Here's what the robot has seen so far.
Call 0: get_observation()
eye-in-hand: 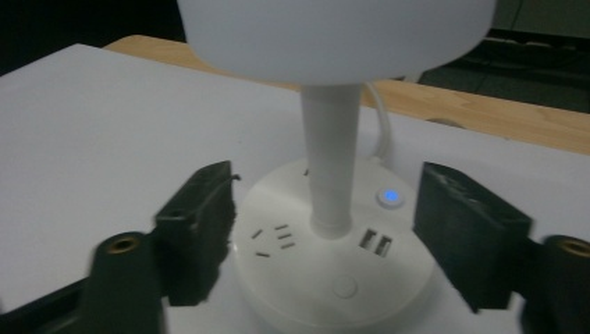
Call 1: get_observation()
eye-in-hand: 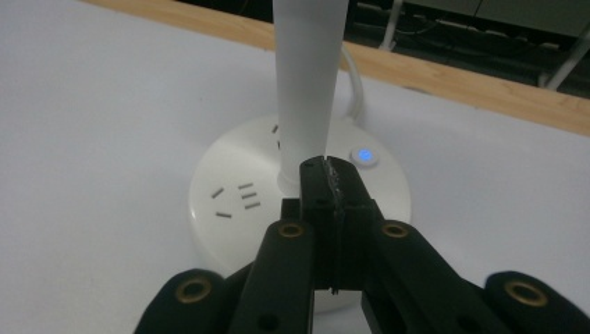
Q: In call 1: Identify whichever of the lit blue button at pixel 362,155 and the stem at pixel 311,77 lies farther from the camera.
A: lit blue button
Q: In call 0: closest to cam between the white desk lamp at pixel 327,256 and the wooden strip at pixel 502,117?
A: white desk lamp
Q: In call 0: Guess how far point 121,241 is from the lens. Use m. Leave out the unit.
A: 0.067
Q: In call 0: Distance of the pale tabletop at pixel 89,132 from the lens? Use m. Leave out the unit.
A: 0.306
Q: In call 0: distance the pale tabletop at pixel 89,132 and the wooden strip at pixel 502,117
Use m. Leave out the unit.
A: 0.427
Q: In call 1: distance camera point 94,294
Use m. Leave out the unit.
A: 0.147
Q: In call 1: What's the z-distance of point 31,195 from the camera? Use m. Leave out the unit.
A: 0.183
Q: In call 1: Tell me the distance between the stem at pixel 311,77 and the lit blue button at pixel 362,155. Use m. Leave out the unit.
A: 0.081
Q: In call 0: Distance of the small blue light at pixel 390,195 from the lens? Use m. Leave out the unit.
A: 0.184
